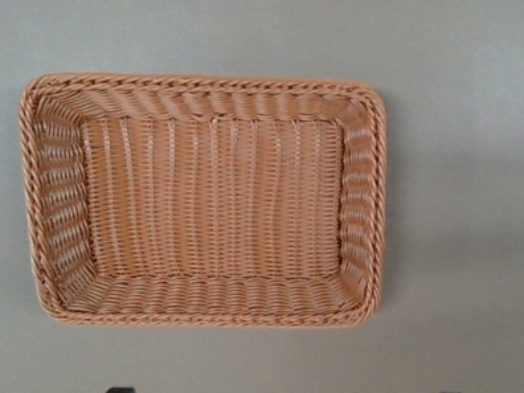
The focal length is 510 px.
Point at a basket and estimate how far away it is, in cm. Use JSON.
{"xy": [193, 200], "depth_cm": 55.6}
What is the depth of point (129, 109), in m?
0.520
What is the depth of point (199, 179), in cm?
55.3
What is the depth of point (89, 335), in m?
0.582
